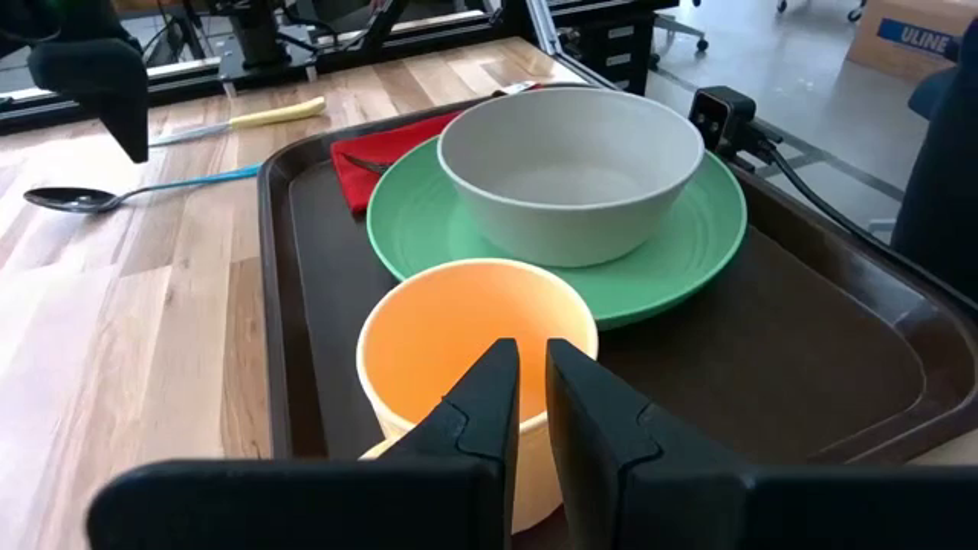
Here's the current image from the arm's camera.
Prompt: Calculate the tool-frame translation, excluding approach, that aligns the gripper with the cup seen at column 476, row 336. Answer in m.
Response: left by 0.018 metres and down by 0.047 metres

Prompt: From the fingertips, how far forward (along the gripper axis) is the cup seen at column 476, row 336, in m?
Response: 0.108 metres

